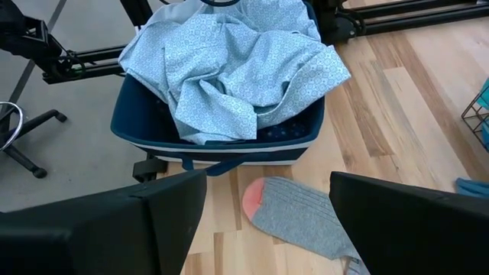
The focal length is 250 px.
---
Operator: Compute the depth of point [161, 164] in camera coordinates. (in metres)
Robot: About 0.438m.
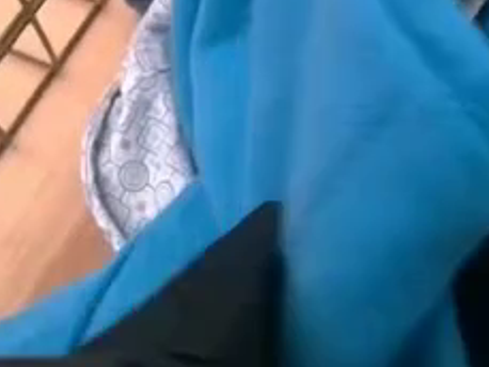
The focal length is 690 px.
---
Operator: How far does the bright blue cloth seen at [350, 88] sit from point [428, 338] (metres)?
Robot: About 0.034m.
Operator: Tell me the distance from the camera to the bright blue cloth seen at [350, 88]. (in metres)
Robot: About 0.083m.
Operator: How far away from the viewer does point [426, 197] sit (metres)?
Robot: About 0.075m.
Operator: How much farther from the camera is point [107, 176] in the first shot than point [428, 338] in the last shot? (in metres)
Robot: 1.302m.
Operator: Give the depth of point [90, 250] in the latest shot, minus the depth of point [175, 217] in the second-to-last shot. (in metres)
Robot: 0.136m.
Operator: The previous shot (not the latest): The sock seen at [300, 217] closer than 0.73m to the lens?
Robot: Yep.
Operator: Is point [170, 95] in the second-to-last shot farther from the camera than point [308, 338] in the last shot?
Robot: Yep.
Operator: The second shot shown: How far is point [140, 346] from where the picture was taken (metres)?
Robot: About 0.064m.
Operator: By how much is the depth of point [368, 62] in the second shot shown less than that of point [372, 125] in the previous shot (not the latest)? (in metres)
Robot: 0.356m.
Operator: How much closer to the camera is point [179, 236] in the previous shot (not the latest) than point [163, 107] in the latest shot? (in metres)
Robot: 0.094m.
